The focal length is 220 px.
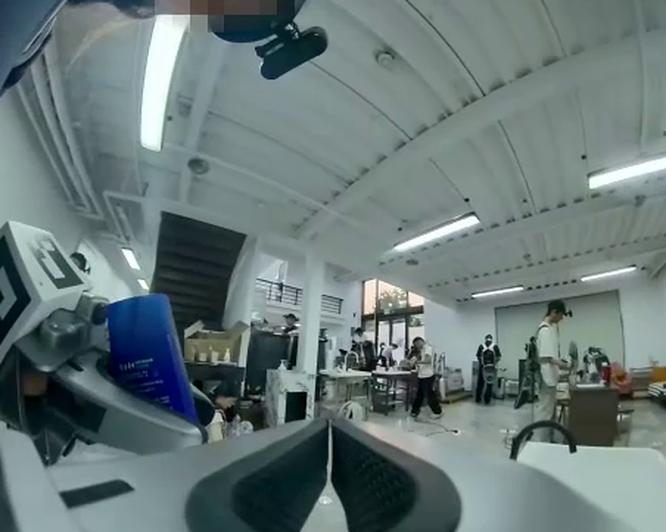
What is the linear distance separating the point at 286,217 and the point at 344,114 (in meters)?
1.750

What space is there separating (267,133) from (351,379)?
3.512 metres

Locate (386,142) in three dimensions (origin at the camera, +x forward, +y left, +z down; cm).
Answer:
(203.3, -50.6, -119.1)

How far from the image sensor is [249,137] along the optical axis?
1.998 metres

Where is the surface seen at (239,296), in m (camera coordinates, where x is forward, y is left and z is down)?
(3.412, 1.519, 0.470)

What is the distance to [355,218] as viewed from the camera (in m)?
3.225

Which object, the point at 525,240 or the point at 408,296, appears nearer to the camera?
the point at 525,240

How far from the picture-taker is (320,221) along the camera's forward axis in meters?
3.042

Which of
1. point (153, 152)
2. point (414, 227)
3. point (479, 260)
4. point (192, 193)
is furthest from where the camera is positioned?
point (479, 260)

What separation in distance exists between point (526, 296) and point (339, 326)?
4.870 metres

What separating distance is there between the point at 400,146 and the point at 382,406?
4.187m

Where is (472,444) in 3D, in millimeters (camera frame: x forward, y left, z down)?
(1942, -1783, 2124)

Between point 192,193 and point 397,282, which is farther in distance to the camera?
point 397,282

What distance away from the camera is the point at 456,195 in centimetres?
255.3

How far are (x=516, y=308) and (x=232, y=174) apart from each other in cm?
661.1

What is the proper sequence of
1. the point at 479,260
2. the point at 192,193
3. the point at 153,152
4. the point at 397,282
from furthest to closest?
the point at 397,282 > the point at 479,260 > the point at 192,193 > the point at 153,152

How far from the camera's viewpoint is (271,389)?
2.408 meters

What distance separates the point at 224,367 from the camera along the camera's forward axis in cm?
198.4

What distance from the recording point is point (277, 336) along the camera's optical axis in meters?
3.183

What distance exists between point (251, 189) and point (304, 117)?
3.908ft

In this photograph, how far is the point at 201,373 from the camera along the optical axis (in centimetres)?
186.3

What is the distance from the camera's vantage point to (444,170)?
2.243 m

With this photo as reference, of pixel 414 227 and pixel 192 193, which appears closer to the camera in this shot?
pixel 192 193
